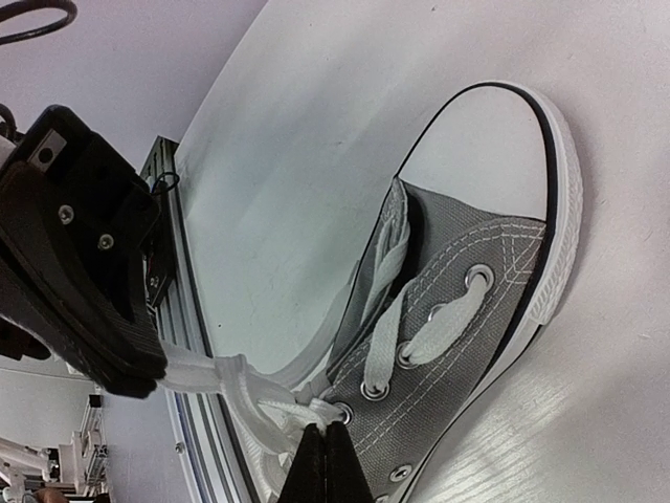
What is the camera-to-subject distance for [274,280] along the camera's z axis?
10.30 inches

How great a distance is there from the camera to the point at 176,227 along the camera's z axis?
42.7cm

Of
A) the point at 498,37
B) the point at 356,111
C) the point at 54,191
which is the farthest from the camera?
the point at 356,111

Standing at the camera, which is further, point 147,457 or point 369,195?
point 147,457

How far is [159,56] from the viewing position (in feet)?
1.459

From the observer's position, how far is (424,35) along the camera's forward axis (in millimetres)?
203

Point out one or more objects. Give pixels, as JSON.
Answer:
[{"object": "lace", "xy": [232, 380]}]

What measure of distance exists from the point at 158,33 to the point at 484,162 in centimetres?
51.4

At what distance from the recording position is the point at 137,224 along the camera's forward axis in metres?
0.140

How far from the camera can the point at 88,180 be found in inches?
5.00

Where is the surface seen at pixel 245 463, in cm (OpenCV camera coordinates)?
(-6.4, 16.6, 24.5)

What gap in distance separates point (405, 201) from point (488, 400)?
91mm

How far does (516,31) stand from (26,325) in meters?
0.247

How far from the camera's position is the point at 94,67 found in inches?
16.25

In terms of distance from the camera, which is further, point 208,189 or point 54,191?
point 208,189

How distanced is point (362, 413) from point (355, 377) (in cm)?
1.3

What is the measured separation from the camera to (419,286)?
112 mm

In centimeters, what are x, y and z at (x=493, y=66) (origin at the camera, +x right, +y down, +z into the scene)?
(8.9, -10.0, 16.3)
